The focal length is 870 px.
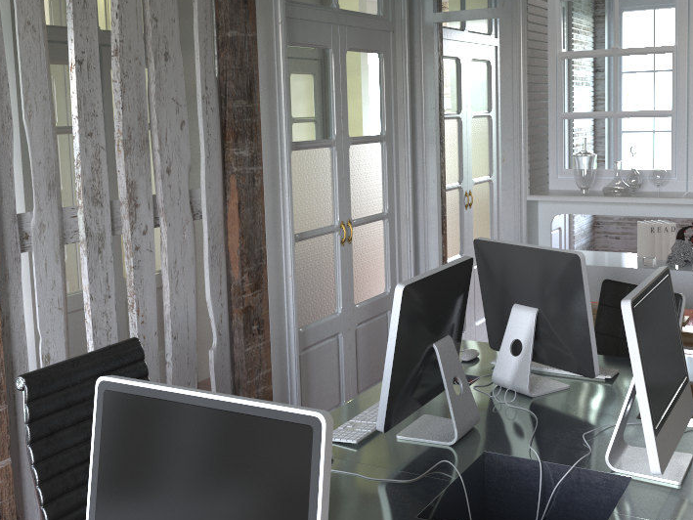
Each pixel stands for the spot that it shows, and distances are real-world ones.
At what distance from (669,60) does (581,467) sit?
9.18 feet

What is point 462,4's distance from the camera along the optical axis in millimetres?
4528

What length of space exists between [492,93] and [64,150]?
9.41 feet

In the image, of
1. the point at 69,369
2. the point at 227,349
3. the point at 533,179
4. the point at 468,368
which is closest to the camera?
the point at 69,369

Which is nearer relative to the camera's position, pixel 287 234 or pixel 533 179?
pixel 287 234

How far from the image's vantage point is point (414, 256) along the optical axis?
4817 mm

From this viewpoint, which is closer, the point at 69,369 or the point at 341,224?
the point at 69,369

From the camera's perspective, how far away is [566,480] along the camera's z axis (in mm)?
2293

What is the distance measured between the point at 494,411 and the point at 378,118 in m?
2.18

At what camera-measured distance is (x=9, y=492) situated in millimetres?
2601

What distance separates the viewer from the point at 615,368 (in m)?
3.08

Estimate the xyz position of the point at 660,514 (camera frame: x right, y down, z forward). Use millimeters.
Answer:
(718, 581, 1996)

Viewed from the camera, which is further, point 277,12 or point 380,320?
point 380,320

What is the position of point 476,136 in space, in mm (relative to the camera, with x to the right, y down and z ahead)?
(859, -816, 5654)

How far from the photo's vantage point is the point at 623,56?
4452 mm

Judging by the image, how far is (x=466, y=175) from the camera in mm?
5502

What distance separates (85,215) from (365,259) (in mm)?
1889

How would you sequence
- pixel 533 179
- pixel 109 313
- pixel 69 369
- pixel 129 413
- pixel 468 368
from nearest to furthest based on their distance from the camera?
pixel 129 413
pixel 69 369
pixel 109 313
pixel 468 368
pixel 533 179

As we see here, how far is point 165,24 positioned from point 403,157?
6.11 ft

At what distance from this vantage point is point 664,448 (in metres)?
2.07

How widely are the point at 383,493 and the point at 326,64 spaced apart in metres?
2.40

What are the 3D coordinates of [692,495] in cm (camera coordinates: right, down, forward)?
(83, 56, 208)

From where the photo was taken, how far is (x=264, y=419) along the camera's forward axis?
1.39m
